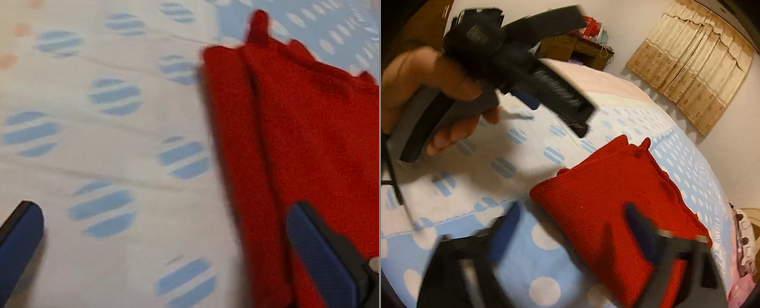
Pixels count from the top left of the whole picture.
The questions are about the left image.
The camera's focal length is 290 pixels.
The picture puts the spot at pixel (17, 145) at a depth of 12.0 centimetres.
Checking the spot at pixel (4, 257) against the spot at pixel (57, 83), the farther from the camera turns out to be the spot at pixel (57, 83).
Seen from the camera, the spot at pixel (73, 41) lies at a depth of 16.5 centimetres.
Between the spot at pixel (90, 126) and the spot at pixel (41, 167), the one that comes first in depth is the spot at pixel (41, 167).
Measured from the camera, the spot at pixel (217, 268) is 13.6 centimetres away.
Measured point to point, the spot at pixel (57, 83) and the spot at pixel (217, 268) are 12.9 centimetres apart.
